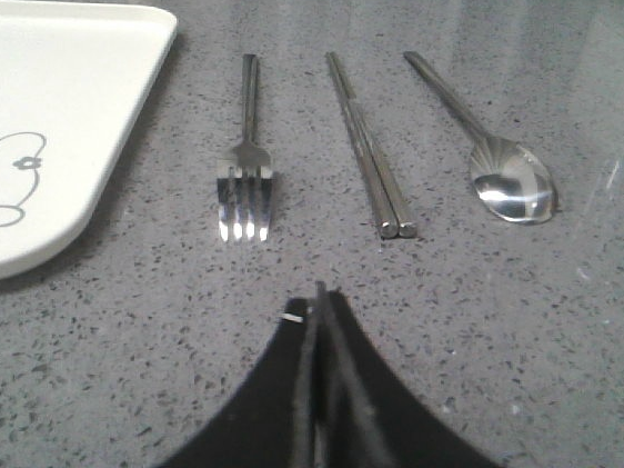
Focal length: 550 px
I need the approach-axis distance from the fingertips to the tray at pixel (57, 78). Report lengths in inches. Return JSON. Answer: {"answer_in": 8.5}
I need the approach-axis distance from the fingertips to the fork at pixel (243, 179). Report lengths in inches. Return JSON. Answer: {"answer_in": 4.3}
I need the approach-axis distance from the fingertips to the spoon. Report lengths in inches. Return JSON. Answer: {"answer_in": 5.3}
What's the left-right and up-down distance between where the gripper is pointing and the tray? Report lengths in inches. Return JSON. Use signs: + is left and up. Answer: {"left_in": 5.8, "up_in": 0.8}
